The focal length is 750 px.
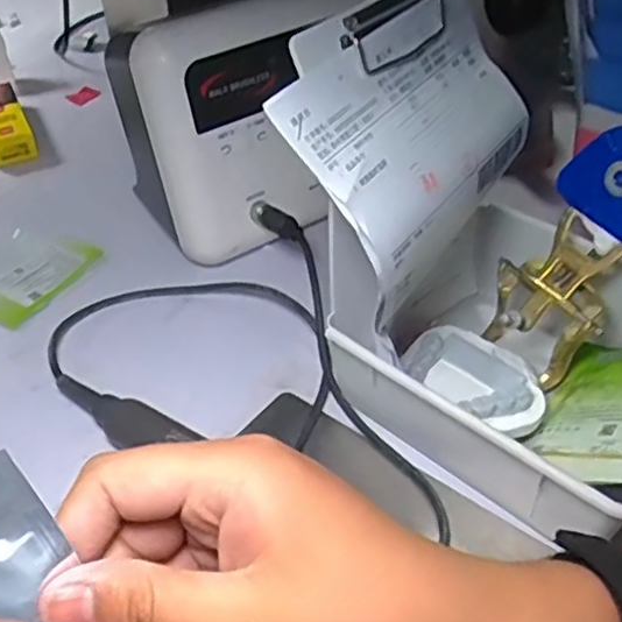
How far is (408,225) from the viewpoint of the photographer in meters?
0.328

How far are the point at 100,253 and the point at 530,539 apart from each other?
334 millimetres

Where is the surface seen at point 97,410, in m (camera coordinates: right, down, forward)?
(-0.117, 0.055, 0.406)

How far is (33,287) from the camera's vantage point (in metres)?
0.495

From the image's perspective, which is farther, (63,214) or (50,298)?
(63,214)

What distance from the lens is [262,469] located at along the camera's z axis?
8.99 inches

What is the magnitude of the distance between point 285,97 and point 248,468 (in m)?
0.157

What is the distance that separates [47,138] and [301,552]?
520 mm

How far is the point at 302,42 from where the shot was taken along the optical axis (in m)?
0.312

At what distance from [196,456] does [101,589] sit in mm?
47

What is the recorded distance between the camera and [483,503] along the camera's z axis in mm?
376

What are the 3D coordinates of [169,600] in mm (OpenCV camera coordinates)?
(-41, 84, 215)

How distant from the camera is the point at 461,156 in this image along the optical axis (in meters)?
0.355

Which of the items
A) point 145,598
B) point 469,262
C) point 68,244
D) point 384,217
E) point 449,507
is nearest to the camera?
point 145,598

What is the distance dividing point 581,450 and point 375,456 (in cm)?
10.5

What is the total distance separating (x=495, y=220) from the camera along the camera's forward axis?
0.457 meters

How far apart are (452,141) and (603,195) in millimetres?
92

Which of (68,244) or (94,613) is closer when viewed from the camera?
(94,613)

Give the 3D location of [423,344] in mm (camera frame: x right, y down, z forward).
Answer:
(62, 19, 414)

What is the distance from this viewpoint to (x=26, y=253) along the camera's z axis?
1.713ft

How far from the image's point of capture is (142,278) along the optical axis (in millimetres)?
500

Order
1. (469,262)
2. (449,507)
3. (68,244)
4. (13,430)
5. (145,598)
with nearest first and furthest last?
(145,598) < (449,507) < (13,430) < (469,262) < (68,244)

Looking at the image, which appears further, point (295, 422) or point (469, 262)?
point (469, 262)
